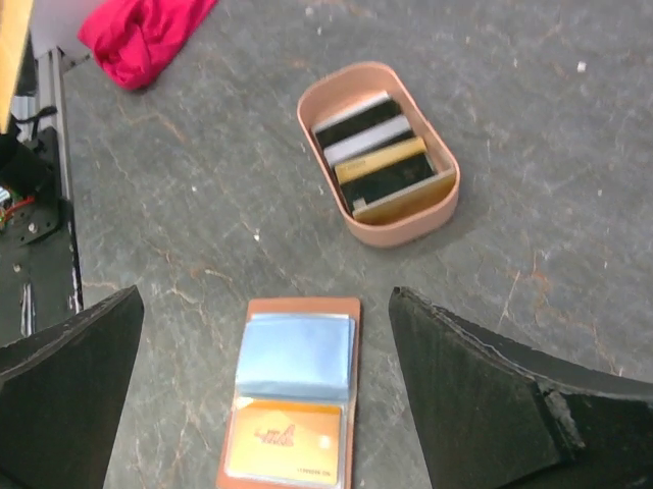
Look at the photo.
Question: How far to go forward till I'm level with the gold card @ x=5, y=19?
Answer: Ignoring sideways offset, the gold card @ x=5, y=19 is ahead of the fingertips along the gripper's pointing direction by 59 mm.

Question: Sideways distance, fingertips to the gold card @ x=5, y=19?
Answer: Lining my fingers up with the gold card @ x=5, y=19 takes a sideways move of 81 mm to the left.

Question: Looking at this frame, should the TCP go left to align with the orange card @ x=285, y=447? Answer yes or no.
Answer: no

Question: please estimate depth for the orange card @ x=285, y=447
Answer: In camera coordinates, the orange card @ x=285, y=447 has a depth of 333 mm.

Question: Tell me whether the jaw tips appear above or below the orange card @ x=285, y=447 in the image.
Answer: In the image, the jaw tips are above the orange card @ x=285, y=447.

